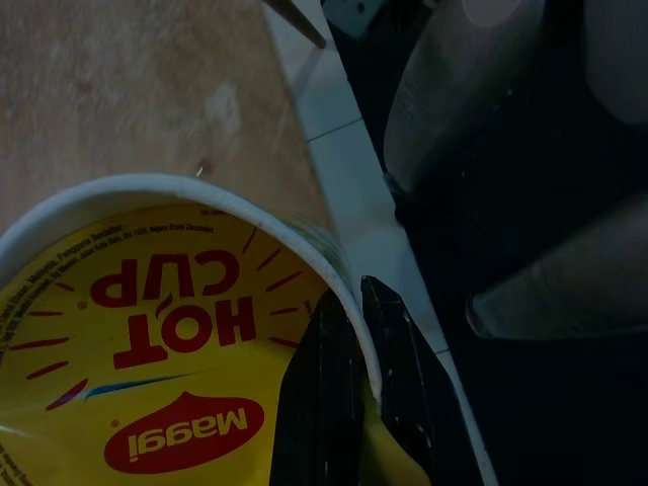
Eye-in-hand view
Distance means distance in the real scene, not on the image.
How far does the spot at pixel (4, 359) sit from the spot at pixel (143, 413)? Tell me briefly.
Just about 3.2 centimetres.
Checking: how far is the spot at pixel (4, 359) from my camera right now? Tell me briefly.
About 8.9 centimetres.
Range to the spot at pixel (143, 413)? Tell me briefly.
10.1 centimetres.
checking depth order, the spot at pixel (164, 441) or the spot at pixel (67, 217) nearer the camera? Tell me briefly.
Should be the spot at pixel (67, 217).
Please verify whether the lens is less than 17 centimetres from the spot at pixel (149, 427).
yep
